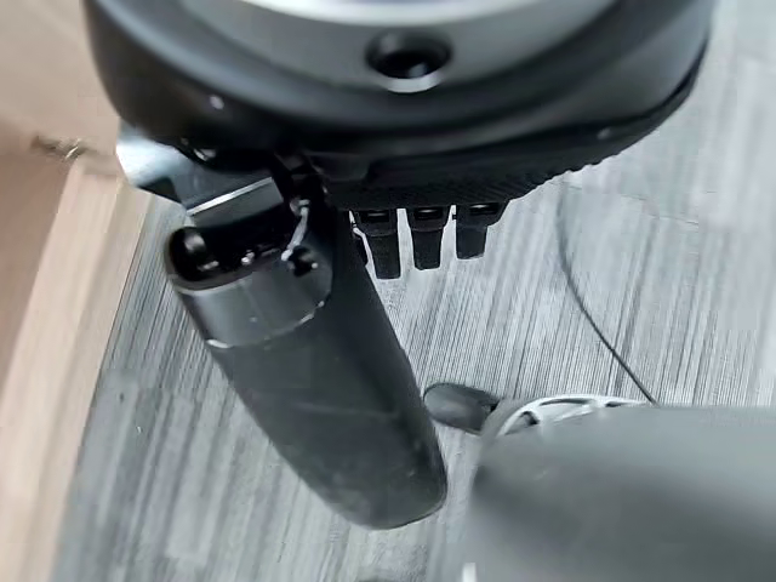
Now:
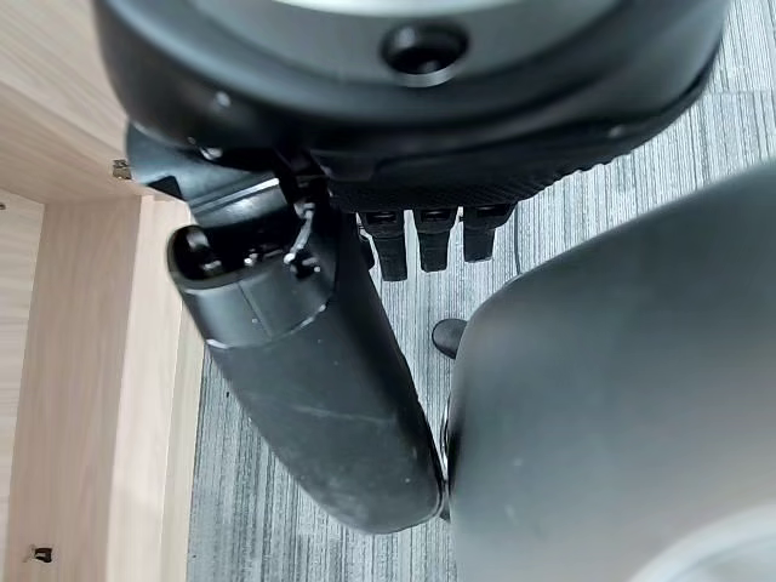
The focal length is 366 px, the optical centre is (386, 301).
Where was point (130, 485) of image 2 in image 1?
[2, 473]
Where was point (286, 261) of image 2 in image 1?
moved
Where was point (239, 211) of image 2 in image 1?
moved
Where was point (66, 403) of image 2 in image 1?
out of view
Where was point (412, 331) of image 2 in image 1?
hidden
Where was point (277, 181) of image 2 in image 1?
moved
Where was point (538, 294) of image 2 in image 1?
moved
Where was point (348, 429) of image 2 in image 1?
moved
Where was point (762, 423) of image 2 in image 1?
out of view
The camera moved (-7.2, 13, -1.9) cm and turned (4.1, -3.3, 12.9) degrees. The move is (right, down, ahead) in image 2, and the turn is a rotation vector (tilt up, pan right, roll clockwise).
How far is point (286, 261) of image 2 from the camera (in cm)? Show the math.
Match in image 1: it moved, so can't triangulate
Depth: about 6.2 cm
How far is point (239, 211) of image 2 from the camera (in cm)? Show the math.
Match in image 1: it moved, so can't triangulate
Depth: about 6.2 cm
